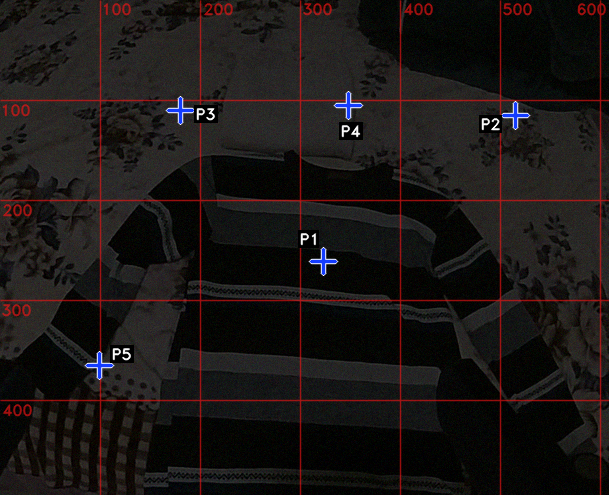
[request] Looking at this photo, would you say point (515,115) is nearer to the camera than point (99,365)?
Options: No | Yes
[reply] No
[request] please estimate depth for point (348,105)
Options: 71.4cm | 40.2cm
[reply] 71.4cm
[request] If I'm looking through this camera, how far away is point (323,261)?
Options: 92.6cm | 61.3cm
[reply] 61.3cm
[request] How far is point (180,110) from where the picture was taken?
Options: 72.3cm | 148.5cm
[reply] 72.3cm
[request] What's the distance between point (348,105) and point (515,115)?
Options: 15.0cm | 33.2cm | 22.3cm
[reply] 33.2cm
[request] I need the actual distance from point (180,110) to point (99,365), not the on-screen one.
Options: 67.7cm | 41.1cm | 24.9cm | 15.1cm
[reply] 41.1cm
